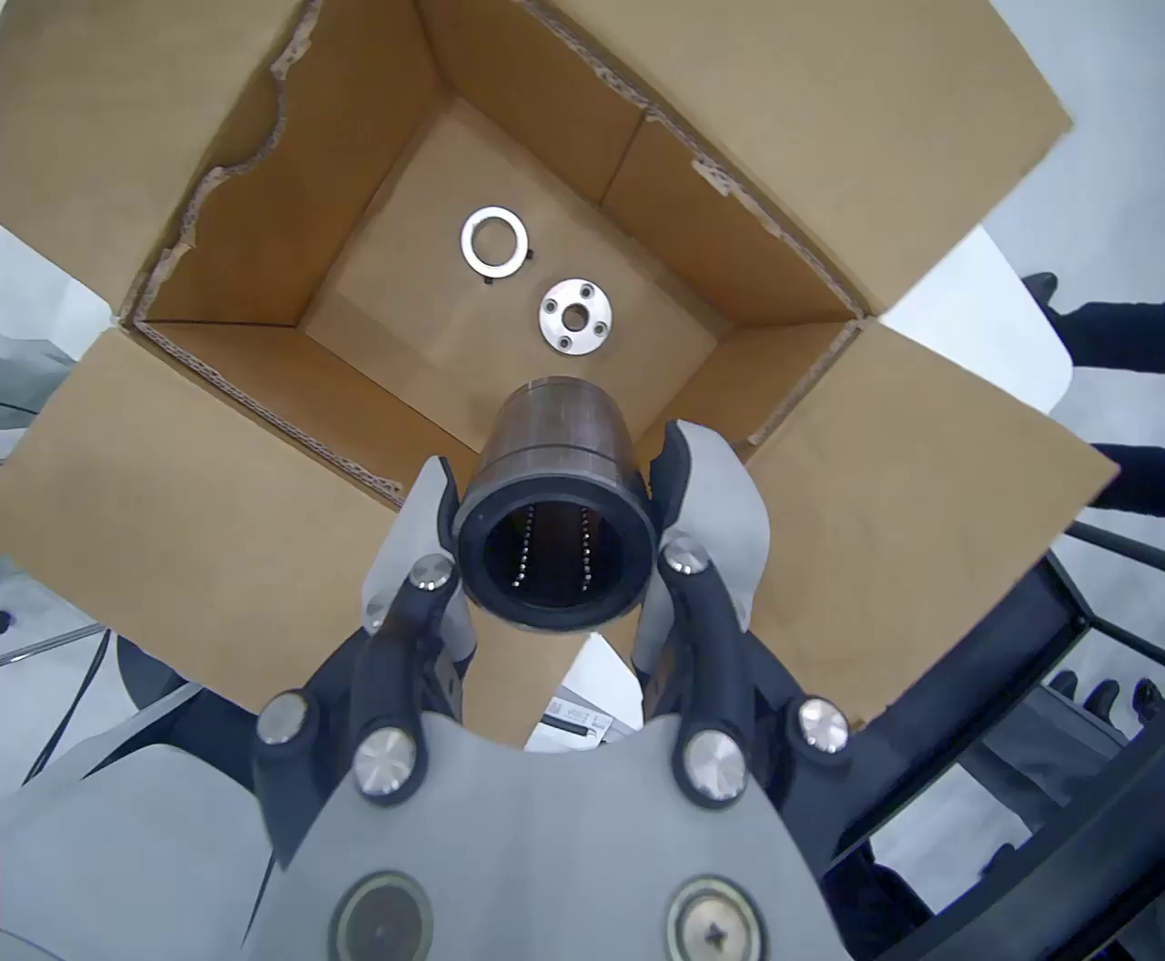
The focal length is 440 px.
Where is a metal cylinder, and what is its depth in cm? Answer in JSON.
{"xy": [554, 527], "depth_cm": 12.2}
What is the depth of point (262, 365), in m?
0.255
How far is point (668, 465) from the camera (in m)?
0.111
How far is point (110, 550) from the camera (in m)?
0.193
